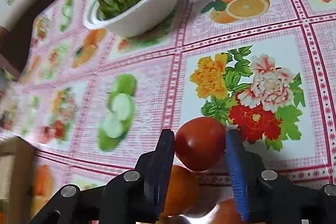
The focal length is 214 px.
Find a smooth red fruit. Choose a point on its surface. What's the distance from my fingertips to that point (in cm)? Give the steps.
Where the fingertips would meet: at (200, 139), depth ≈ 12.9 cm
Smooth red fruit: at (199, 143), depth ≈ 12.1 cm
Forward = object depth - fingertip depth = 12.1 - 12.9 = -0.8 cm
Right of the fingertips ≈ -0.1 cm
Down from the fingertips ≈ 0.0 cm
Straight-line distance = √(forward² + right² + down²) = √((-0.8)² + (-0.1)² + 0.0²) = 0.8 cm
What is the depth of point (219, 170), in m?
0.134
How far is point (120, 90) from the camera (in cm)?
21.9
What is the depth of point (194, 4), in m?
0.255
